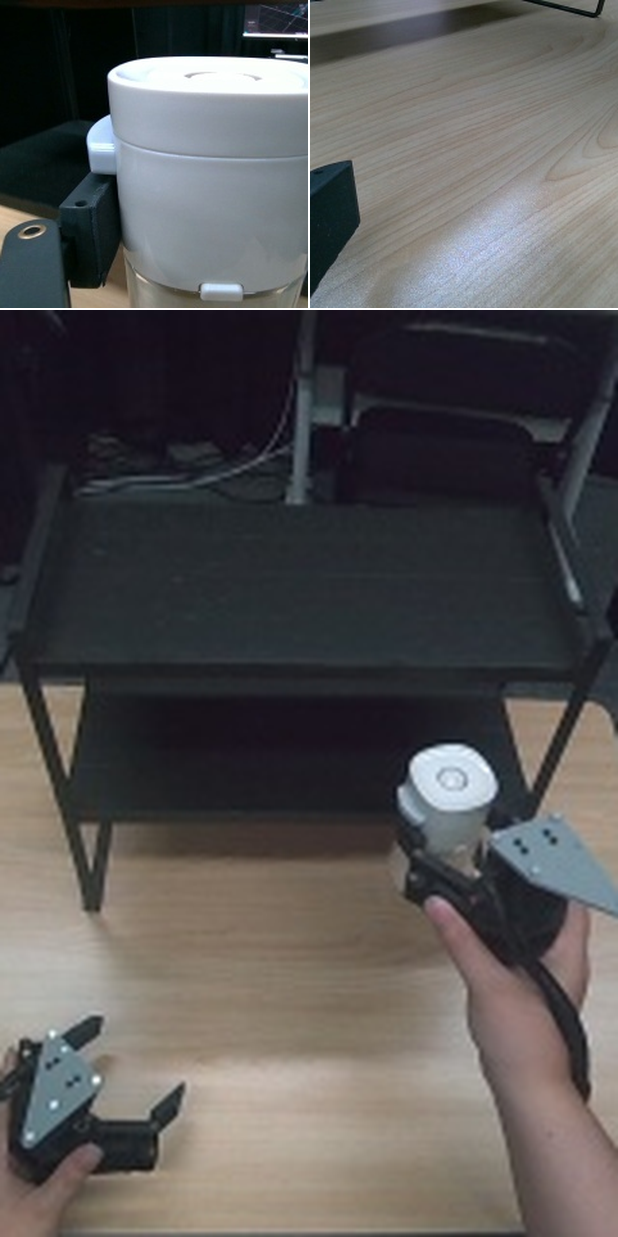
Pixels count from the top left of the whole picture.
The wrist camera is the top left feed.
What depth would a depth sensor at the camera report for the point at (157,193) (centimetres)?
The point at (157,193) sits about 6.6 centimeters away.
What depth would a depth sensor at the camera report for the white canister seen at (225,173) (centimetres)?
The white canister seen at (225,173) sits about 5.8 centimeters away.
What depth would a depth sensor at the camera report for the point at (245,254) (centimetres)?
The point at (245,254) sits about 6.5 centimeters away.
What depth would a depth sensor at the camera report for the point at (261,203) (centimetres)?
The point at (261,203) sits about 6.0 centimeters away.
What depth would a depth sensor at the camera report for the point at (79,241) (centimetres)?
The point at (79,241) sits about 7.2 centimeters away.
